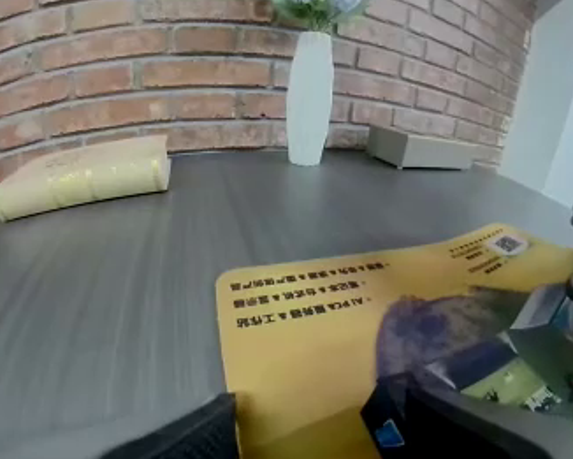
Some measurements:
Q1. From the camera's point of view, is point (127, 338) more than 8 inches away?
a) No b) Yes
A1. a

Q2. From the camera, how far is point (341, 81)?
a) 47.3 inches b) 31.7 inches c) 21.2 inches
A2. c

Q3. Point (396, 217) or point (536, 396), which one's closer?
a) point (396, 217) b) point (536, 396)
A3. b

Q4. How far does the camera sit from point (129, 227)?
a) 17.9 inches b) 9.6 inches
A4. b

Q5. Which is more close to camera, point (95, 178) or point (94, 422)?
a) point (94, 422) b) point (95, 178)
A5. a

